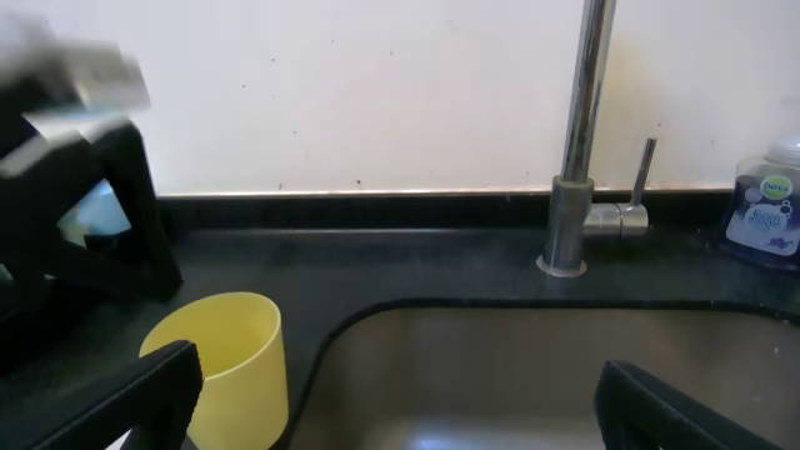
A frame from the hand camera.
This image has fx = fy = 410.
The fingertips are 6.6 inches off the work surface.
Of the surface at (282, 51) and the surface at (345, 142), the surface at (345, 142) is lower.
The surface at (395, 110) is 5.7 inches above the work surface.
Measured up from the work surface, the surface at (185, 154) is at 4.0 inches.
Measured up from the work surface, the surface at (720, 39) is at 8.1 inches.
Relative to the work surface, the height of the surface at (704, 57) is 7.4 inches.
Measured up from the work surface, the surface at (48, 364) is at 0.0 inches.
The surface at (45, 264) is 6.9 inches above the work surface.
